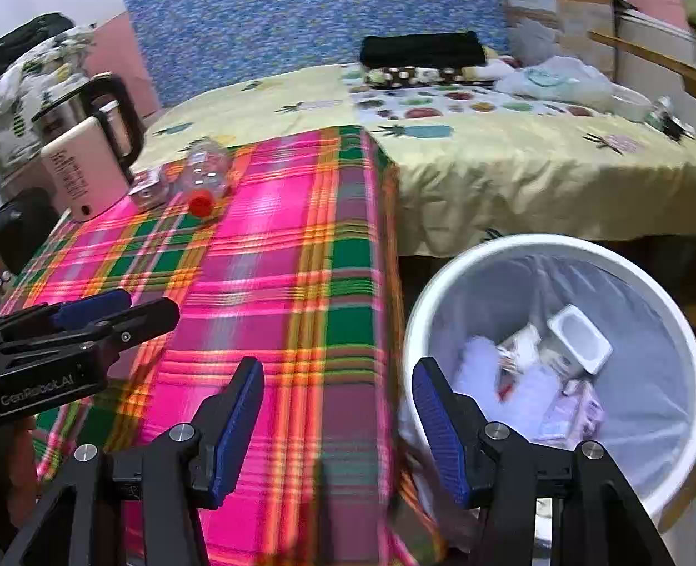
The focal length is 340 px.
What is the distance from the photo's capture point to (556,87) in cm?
72.9

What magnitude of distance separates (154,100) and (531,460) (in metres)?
1.784

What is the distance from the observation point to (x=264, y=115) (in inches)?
35.94

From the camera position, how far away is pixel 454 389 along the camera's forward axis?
24.0 cm

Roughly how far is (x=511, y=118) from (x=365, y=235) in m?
0.630

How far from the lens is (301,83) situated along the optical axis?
112.3 centimetres

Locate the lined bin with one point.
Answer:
[676, 313]

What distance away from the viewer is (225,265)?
301 millimetres

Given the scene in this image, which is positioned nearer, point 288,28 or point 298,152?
point 298,152

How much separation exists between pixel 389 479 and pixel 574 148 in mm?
699

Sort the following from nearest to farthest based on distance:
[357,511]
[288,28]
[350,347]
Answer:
[357,511], [350,347], [288,28]

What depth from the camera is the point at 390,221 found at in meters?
0.446

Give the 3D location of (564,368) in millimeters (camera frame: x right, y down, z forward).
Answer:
(185, 72, 243)

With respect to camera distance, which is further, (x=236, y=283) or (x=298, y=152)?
(x=298, y=152)

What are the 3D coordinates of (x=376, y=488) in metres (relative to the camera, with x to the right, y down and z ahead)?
(0.016, 0.108, 0.157)

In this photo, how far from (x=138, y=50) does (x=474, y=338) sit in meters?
1.743

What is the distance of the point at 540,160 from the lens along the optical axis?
1.764 feet

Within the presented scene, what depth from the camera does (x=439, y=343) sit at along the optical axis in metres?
0.233
